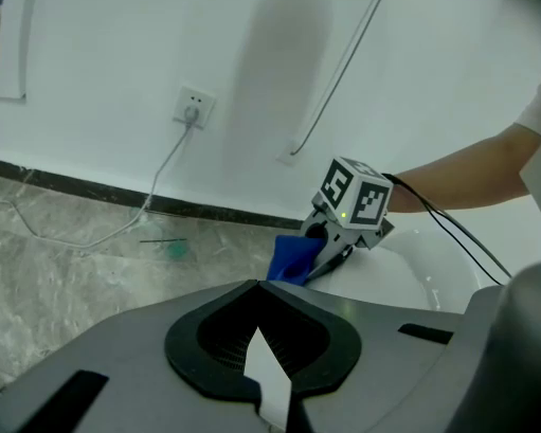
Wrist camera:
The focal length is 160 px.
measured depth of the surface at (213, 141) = 41.3cm
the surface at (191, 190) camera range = 52.1cm
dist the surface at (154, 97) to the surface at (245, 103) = 23.3cm
